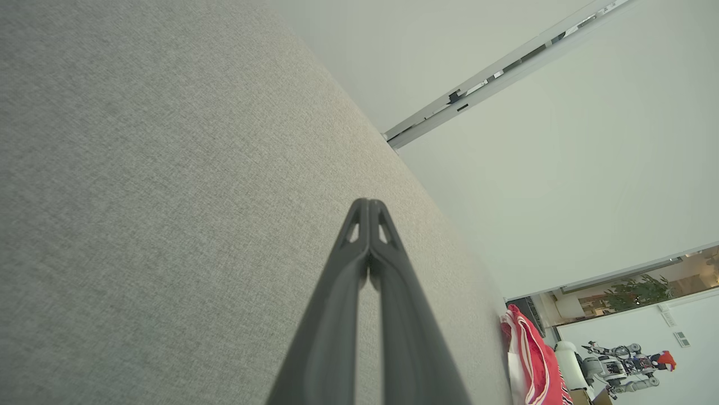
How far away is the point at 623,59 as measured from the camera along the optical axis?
69.0 cm

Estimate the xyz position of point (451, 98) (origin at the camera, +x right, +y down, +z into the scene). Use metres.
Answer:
(0.275, -0.285, 0.818)

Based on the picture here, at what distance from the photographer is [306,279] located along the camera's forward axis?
0.739 ft

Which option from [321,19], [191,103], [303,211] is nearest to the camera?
[191,103]

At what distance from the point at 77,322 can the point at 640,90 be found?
1152 mm

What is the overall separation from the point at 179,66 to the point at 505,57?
0.784m

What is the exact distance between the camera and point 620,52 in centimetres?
67.9

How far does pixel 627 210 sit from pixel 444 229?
35.18 inches

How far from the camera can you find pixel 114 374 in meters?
0.128

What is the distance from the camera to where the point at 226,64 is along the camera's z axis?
250mm

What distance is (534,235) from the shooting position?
1.079 meters

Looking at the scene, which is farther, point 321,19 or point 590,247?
point 590,247

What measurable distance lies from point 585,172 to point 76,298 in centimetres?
118.6

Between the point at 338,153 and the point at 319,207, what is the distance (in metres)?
0.094

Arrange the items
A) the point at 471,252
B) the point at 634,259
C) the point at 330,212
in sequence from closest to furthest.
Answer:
the point at 330,212
the point at 471,252
the point at 634,259

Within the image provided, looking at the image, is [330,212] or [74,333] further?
[330,212]

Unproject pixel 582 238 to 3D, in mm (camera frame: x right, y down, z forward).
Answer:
(872, 175, 1049)

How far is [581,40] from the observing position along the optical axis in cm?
66.4

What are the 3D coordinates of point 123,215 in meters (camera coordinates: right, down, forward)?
(-0.132, 0.012, 0.148)

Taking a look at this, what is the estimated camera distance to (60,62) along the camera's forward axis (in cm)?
14.8

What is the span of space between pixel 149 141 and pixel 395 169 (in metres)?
0.353

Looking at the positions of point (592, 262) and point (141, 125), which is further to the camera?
point (592, 262)

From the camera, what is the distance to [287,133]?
27.6 cm
